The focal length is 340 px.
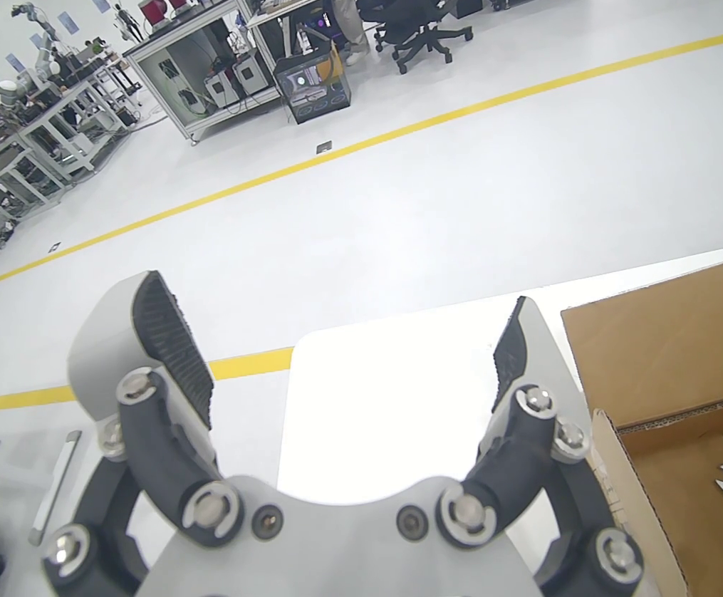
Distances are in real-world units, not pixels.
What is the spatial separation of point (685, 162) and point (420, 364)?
1.640 meters

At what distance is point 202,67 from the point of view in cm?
286.6

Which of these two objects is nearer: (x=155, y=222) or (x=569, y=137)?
(x=569, y=137)

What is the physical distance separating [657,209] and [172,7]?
3973mm

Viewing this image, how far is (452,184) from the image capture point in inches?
68.13

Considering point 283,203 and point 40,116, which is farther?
point 40,116

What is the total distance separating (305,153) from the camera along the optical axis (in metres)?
2.371

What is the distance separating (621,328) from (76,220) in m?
4.244

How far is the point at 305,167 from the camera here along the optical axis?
89.03 inches

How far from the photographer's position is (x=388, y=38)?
264.8 cm

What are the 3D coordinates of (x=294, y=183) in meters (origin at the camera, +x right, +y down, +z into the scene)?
(-0.442, -0.761, 2.195)

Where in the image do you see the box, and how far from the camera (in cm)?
(684,346), 30.7 cm

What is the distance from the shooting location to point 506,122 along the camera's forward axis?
1881mm

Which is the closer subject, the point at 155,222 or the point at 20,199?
the point at 155,222

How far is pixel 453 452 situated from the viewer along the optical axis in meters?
0.497

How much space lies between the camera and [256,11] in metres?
2.407

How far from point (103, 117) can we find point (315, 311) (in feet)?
15.472

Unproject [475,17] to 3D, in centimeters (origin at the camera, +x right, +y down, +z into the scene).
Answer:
(103.2, -252.4, 288.2)
